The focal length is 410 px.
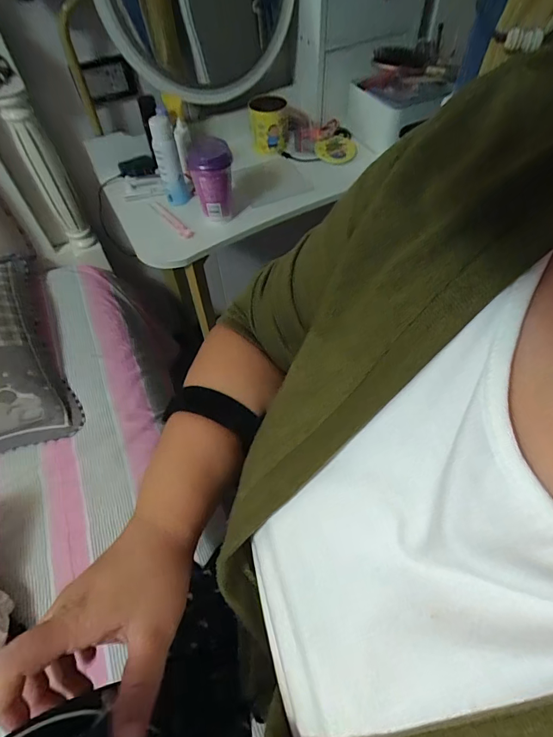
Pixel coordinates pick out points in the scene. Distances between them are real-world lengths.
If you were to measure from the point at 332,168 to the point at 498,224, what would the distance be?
86.6 centimetres

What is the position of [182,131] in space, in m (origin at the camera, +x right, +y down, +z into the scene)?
(-0.196, -0.491, 0.856)

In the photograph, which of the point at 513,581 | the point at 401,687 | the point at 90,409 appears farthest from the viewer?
the point at 90,409

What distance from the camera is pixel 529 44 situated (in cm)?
65.1

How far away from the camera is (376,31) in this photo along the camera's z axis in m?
0.953

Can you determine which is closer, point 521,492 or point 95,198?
point 521,492

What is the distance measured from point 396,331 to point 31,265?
1.052 metres

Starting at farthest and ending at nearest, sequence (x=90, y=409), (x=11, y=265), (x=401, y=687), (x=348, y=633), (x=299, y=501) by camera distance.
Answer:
(x=11, y=265) > (x=90, y=409) > (x=299, y=501) > (x=348, y=633) > (x=401, y=687)

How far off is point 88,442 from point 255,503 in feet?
2.084

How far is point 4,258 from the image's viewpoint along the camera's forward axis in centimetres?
92.2

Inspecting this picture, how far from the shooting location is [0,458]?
761 millimetres

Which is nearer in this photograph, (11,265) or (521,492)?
(521,492)

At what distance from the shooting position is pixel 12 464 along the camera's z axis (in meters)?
0.760

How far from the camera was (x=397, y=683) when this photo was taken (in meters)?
0.168

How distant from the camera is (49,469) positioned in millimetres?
751

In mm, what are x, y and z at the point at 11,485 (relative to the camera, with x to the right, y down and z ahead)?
(-475, 209, 737)

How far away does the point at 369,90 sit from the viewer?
921mm

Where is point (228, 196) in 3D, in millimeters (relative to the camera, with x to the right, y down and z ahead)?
(-93, -334, 802)

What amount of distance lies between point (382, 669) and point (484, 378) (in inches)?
5.09

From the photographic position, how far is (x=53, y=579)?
641 millimetres

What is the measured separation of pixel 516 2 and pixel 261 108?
51.5 cm

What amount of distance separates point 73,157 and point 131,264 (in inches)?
12.30

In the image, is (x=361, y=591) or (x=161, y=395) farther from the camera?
(x=161, y=395)
